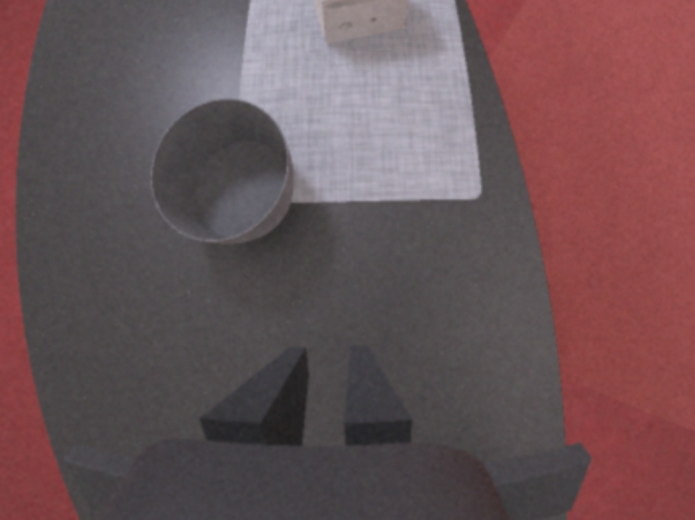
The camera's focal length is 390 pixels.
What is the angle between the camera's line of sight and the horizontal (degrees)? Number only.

87

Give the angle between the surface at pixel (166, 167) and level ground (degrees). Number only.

87

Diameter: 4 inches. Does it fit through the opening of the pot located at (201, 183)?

Yes

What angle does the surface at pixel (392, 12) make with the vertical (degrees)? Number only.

0

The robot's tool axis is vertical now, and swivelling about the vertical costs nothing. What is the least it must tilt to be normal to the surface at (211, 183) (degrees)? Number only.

0

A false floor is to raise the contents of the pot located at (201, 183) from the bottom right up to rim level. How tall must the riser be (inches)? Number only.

4

